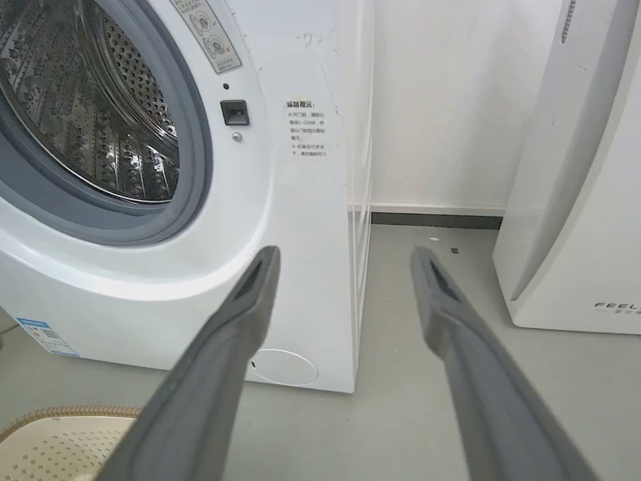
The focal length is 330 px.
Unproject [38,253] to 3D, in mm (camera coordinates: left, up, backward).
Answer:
(397, -18, -474)

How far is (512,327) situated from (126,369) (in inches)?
30.01

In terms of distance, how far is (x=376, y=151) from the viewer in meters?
0.816

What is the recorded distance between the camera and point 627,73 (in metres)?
0.327

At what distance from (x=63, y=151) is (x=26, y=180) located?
0.200 metres

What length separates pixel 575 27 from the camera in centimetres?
39.8

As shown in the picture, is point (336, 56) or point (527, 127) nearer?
point (336, 56)

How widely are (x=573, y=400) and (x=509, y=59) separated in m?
0.646

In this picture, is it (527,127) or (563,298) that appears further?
(527,127)

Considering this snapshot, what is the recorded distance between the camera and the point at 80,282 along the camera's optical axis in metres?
0.479

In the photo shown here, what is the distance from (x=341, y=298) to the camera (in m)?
0.392

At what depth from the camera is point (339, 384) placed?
532 mm

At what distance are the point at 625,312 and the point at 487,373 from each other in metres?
0.696

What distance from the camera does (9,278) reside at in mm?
502

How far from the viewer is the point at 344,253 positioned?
1.134 feet

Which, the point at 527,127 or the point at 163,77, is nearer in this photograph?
the point at 163,77

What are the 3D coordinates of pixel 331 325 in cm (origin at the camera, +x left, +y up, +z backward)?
(-1.4, -11.1, -42.9)

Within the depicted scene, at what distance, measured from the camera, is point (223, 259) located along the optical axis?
0.412m

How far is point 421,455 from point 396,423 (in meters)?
0.058

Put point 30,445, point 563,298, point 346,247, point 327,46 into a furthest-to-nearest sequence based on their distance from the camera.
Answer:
point 563,298, point 30,445, point 346,247, point 327,46

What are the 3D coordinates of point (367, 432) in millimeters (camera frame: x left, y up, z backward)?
(-75, -306, -519)

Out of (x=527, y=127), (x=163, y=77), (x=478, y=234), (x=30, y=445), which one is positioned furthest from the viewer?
(x=478, y=234)

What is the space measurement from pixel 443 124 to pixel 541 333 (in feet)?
1.608
